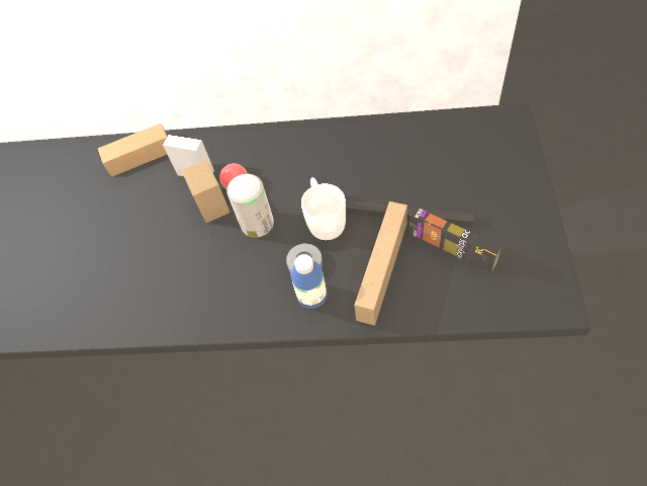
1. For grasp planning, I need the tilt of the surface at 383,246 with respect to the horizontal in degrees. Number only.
0
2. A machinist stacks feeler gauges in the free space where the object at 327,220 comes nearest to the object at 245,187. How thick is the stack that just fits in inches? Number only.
2.6
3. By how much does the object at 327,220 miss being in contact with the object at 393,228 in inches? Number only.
2.9
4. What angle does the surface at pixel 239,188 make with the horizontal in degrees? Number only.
0
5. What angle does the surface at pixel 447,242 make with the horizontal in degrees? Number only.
90
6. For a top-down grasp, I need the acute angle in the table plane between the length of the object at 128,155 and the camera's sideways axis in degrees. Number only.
25
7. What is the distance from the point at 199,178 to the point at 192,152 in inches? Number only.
2.9
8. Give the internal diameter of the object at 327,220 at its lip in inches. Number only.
3.0
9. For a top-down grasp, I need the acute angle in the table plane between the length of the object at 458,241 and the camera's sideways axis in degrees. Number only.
34
